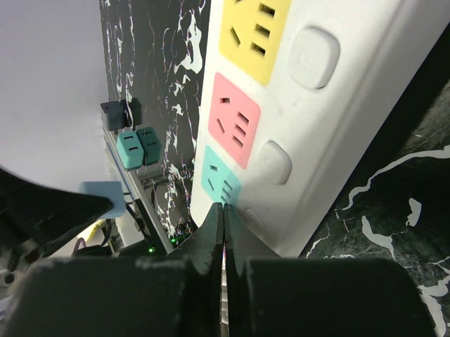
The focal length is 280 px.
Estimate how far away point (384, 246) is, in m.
0.113
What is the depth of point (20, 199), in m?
0.242
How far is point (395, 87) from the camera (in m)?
0.079
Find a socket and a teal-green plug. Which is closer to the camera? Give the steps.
Socket: pixel (254, 24), depth ≈ 9.5 cm
Teal-green plug: pixel (152, 147), depth ≈ 34.0 cm
Comparison: 9.5 < 34.0
Answer: socket
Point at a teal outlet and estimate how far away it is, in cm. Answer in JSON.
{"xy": [221, 184], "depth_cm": 15.0}
